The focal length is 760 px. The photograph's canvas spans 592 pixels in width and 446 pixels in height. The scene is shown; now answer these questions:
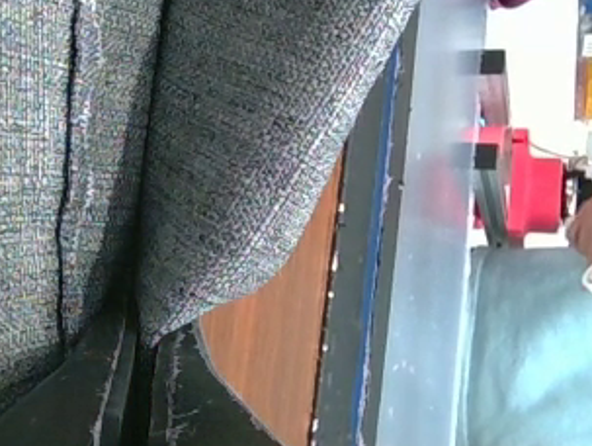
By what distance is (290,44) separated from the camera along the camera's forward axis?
0.433 feet

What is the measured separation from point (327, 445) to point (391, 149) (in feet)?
0.56

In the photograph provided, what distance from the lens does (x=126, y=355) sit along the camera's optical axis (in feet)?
0.37

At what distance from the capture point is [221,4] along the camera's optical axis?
138mm

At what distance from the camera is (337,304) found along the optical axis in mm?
338

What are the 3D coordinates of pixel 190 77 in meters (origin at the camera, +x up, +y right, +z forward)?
(0.027, -0.020, 0.140)

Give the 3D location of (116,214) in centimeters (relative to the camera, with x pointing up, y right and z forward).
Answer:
(0.2, -3.3, 13.8)

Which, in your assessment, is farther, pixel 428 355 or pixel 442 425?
pixel 442 425

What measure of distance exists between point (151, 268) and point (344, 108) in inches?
1.72

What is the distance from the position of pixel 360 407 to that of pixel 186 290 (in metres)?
0.27

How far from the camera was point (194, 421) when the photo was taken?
0.09 m

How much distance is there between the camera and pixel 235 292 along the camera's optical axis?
5.10 inches

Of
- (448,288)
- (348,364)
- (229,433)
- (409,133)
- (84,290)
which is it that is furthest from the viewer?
(448,288)

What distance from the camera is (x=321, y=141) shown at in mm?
129

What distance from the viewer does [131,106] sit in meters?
0.14

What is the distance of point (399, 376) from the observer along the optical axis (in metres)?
0.48

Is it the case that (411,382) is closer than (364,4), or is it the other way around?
(364,4)

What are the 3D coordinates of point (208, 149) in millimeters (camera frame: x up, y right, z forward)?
(13, -16, 135)

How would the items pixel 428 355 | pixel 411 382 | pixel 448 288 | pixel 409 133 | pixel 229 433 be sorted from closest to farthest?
pixel 229 433 < pixel 409 133 < pixel 411 382 < pixel 428 355 < pixel 448 288

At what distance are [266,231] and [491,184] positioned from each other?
34.09 inches

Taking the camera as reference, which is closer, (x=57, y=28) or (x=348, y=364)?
(x=57, y=28)

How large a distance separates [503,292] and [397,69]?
0.69 m

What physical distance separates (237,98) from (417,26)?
37.1 cm
